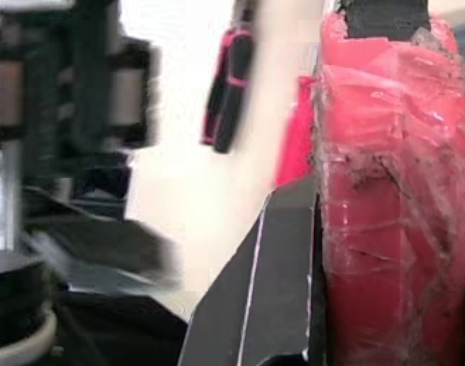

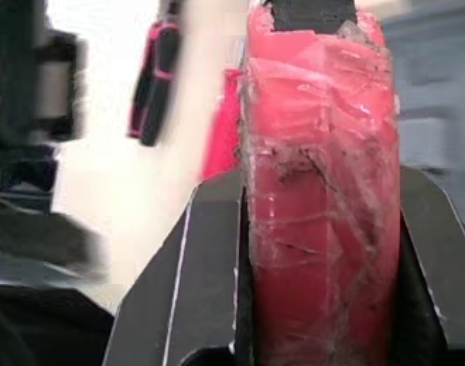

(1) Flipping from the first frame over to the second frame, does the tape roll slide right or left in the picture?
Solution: Left
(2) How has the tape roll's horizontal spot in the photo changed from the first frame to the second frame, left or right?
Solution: Left
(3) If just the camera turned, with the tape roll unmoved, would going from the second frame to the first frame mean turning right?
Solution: No
